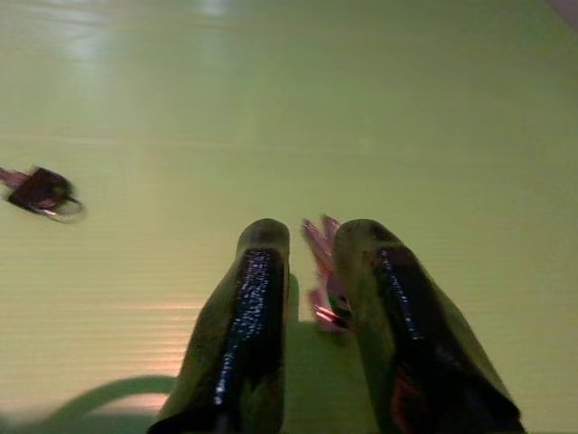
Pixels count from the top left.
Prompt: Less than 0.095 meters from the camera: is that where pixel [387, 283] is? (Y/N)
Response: Y

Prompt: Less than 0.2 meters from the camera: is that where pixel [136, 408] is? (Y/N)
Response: Y

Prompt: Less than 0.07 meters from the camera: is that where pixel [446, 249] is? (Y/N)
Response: N

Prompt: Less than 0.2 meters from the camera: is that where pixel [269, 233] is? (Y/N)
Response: Y

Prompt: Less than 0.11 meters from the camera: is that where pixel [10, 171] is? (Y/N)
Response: N

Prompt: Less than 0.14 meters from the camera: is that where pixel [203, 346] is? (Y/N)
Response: Y

